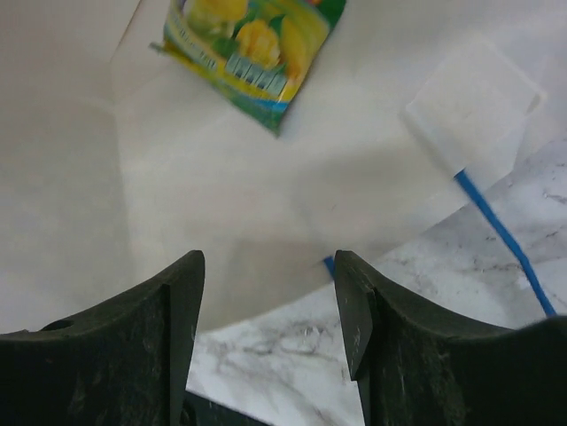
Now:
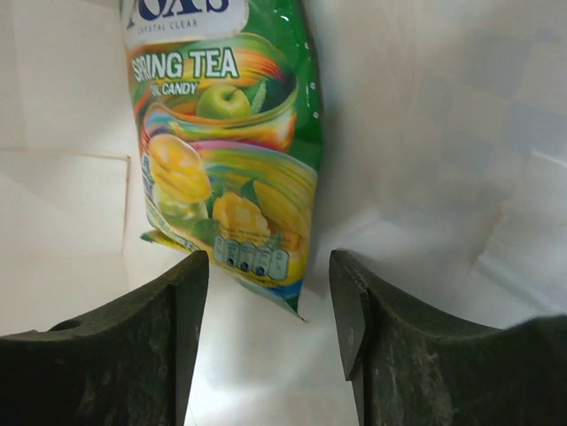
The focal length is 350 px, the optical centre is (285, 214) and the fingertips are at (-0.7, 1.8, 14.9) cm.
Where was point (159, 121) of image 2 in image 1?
out of view
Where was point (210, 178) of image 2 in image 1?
[249, 3]
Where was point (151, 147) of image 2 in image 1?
out of view
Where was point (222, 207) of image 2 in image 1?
[247, 32]
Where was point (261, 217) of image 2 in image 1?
[276, 48]
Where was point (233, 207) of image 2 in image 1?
[257, 34]
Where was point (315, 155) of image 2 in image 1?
[332, 16]
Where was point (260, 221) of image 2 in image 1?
[274, 51]
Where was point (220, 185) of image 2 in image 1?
[254, 12]
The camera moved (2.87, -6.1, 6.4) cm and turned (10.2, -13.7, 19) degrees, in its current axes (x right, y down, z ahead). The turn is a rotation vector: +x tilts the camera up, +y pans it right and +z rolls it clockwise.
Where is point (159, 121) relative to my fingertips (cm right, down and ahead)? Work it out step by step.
In image 1: out of view, so can't triangulate
Depth ≈ 15.9 cm
Right of the camera = (x - centre x) · depth / focal length = (159 - 285) · 15.9 / 350 = -5.7 cm
Down from the camera = (y - centre y) · depth / focal length = (121 - 214) · 15.9 / 350 = -4.2 cm
Offset = (right, down, depth) - fingertips = (-5.7, -4.2, 15.9) - (-0.7, 1.8, 14.9) = (-5.0, -6.0, 1.0) cm
Between the fingers? no
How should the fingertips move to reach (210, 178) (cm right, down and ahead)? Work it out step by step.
In image 1: (249, 3)
Lens distortion: small
Without the rotation = (249, 3) rotated by (-10.2, 13.7, -19) degrees = (280, 90)
Disparity in y = 90 - 178 = -88 px
Pixels from centre = 90 - 214 = -124 px
Depth = (focal length · move down - pixels from centre · move ahead) / disparity = (350 · (-6.1) - (-124) · 6.4) / (-88) = (-2135 - (-793.6)) / (-88) = -1341.4 / (-88) = 15.2 cm
Right of the camera = (x - centre x) · depth / focal length = (210 - 285) · 15.2 / 350 = -3.3 cm
Down from the camera = (y - centre y) · depth / focal length = (178 - 214) · 15.2 / 350 = -1.6 cm
Offset = (right, down, depth) - fingertips = (-3.3, -1.6, 15.2) - (-0.7, 1.8, 14.9) = (-2.6, -3.4, 0.3) cm
Between the fingers? no
